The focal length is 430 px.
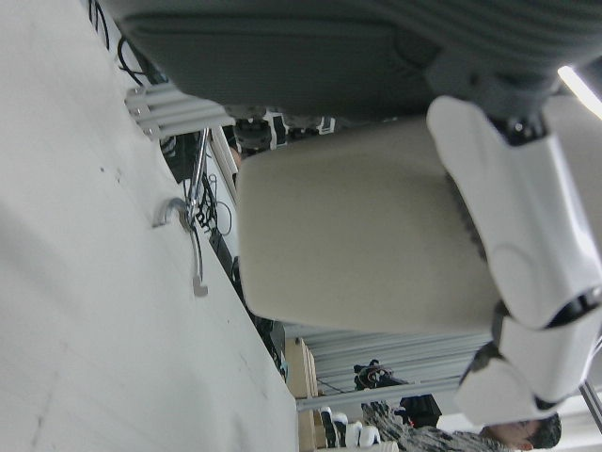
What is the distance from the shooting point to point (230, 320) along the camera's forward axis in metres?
0.841

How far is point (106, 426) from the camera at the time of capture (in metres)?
0.392

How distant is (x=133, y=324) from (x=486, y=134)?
46.8 cm

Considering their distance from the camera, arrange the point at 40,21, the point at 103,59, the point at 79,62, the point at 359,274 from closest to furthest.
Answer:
the point at 359,274 → the point at 40,21 → the point at 79,62 → the point at 103,59

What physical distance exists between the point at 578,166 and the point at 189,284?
0.614 metres

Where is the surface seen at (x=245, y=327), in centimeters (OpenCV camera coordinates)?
(-12.4, 22.3, 93.9)

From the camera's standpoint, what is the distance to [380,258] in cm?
10.6

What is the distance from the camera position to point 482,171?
7.8cm

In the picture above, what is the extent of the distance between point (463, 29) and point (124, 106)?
54.2 cm

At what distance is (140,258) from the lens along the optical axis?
0.514 meters

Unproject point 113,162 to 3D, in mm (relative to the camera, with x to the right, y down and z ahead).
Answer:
(-212, -69, 487)

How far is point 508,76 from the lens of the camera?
6.8cm

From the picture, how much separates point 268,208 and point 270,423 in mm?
1036

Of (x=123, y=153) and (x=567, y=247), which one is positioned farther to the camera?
(x=123, y=153)

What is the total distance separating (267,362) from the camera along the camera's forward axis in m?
1.107

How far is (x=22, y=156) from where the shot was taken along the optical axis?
34.2 cm

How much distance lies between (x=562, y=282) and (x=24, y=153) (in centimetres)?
38.5

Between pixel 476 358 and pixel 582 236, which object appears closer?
pixel 582 236

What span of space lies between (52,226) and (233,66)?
339mm

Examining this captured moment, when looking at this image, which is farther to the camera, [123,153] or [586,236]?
[123,153]

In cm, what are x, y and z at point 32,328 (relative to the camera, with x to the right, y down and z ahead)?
(-20.0, 7.7, 32.2)

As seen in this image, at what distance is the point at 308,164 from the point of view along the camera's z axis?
11.2 cm

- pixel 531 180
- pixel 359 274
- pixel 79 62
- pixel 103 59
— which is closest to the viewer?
pixel 531 180
